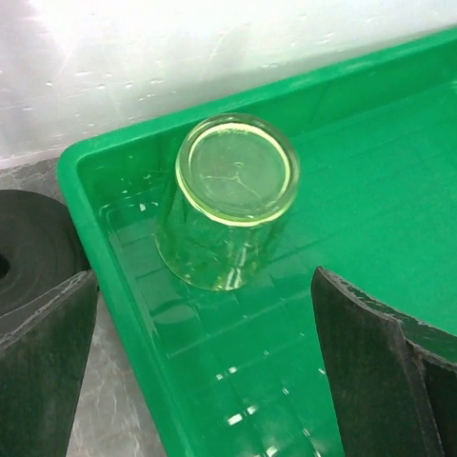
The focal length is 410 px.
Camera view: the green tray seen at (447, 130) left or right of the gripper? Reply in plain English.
With the gripper as reference, the green tray seen at (447, 130) sits to the right.

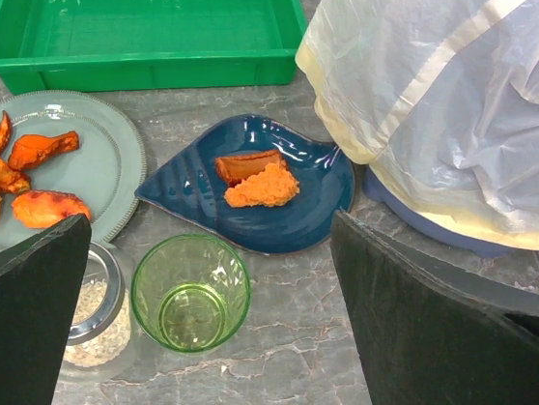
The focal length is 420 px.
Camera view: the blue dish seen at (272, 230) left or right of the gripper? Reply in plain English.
With the gripper as reference, the blue dish seen at (272, 230) sits to the right.

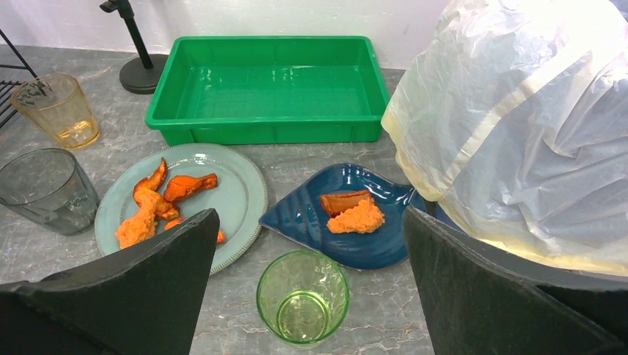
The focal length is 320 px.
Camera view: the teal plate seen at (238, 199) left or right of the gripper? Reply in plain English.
With the gripper as reference, the teal plate seen at (238, 199) sits to the left.

